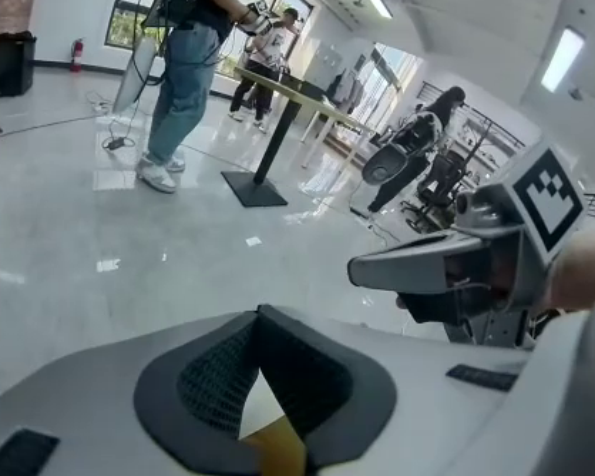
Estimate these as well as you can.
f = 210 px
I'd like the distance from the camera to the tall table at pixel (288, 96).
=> Approximately 79 cm.
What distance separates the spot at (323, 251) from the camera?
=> Approximately 138 cm.
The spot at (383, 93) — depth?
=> Approximately 484 cm.
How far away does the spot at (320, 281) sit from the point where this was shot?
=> Approximately 117 cm.
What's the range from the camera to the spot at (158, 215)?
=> Approximately 86 cm.
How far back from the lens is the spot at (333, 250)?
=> Approximately 145 cm.
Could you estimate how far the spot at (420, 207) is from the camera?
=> Approximately 343 cm.
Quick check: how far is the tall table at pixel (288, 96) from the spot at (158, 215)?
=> Approximately 80 cm.
